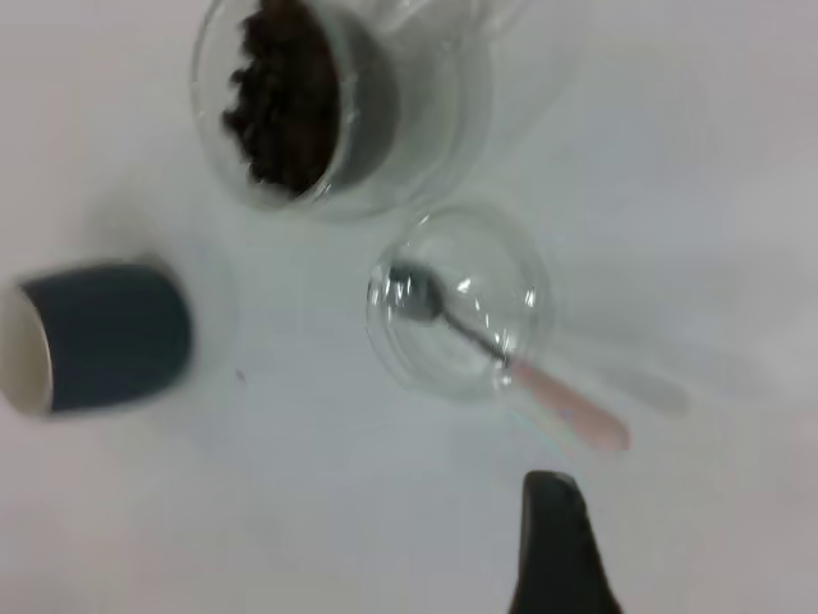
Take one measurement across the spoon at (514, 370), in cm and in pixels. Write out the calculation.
True size ≈ 12.8 cm
Endpoints: (390, 272), (613, 449)
Size in the image = √((613 − 390)² + (449 − 272)²) = 285 px
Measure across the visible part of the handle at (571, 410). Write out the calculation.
True size ≈ 5.8 cm
Endpoints: (508, 370), (628, 447)
Size in the image = √((628 − 508)² + (447 − 370)²) = 143 px
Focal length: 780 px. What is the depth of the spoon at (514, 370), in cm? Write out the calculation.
Depth = focal length × true size / size in the image = 780 × 12.8 / 285 = 35.0 cm
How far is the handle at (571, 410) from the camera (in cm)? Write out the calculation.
Depth = focal length × true size / size in the image = 780 × 5.8 / 143 = 31.6 cm
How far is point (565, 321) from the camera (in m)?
0.315
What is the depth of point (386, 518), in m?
0.401
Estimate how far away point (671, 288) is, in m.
0.285
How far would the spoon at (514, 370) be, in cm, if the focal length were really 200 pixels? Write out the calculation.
Depth = focal length × true size / size in the image = 200 × 12.8 / 285 = 9.0 cm
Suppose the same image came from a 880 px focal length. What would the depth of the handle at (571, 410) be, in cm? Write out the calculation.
Depth = focal length × true size / size in the image = 880 × 5.8 / 143 = 35.7 cm
